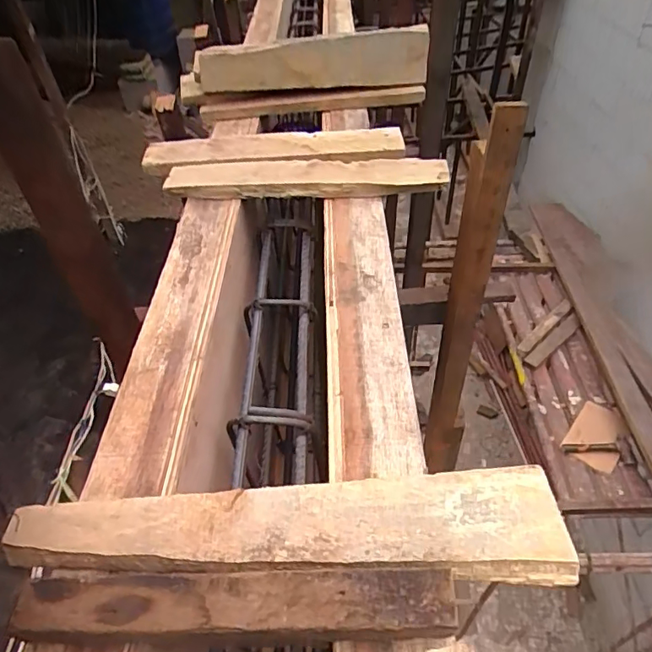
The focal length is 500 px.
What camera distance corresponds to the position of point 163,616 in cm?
26.7

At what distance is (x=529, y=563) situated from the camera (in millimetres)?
291

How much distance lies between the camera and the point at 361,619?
0.853 feet

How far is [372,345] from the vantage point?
0.438 m

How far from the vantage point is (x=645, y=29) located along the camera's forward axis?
6.772ft

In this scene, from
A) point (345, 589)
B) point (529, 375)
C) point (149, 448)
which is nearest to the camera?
point (345, 589)

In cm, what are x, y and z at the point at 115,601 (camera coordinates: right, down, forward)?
(-11.5, 15.0, 27.2)

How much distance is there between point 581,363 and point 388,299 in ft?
6.738

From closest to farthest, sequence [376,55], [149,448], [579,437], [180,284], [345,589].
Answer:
[345,589] < [149,448] < [180,284] < [376,55] < [579,437]

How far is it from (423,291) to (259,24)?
722mm

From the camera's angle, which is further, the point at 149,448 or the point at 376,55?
the point at 376,55

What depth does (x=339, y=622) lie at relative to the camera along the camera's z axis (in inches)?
10.23

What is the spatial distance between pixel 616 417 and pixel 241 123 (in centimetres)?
184.8

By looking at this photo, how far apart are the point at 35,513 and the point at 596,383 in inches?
90.66

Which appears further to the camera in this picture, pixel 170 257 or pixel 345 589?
pixel 170 257

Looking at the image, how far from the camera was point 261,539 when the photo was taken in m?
0.306

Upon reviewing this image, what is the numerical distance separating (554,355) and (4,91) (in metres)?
2.157

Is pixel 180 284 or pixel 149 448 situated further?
pixel 180 284

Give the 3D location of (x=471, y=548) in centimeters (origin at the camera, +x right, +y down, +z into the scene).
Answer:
(8.6, 13.2, 29.6)

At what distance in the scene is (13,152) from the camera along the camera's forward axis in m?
0.705

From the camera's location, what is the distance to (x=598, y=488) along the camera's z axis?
1855 mm

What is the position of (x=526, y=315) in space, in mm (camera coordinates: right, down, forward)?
(957, -51, 2389)

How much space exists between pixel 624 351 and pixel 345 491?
2071 mm
